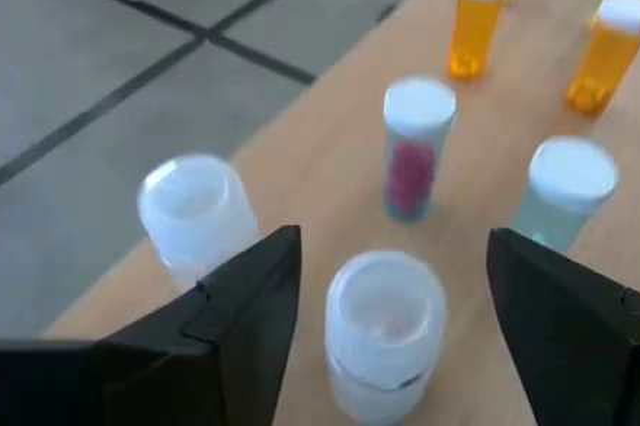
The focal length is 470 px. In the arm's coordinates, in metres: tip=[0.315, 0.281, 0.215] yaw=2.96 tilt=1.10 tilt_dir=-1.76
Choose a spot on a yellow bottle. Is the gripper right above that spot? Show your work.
Yellow bottle: pixel (627, 12)
Where the gripper would land: (400, 288)
Offset right in the image ≈ 0.113 m
Offset up in the image ≈ 0.139 m
Image right, in the arm's axes = (cos(yaw), sin(yaw)) = (cos(2.96), sin(2.96)) = (-0.984, 0.181)
Image up, in the arm's axes = (-sin(yaw), cos(yaw)) = (-0.181, -0.984)
Move = offset right × image right + offset up × image up = 0.113 × (-0.984, 0.181) + 0.139 × (-0.181, -0.984) = (-0.136, -0.116) m
Target = tip + move = (0.315, 0.281) + (-0.136, -0.116) = (0.179, 0.165) m
Distance to move = √((-0.136)² + (-0.116)²) = 0.179 m
Lined up (within 0.02 m)? 0.179 ≥ 0.02, so no
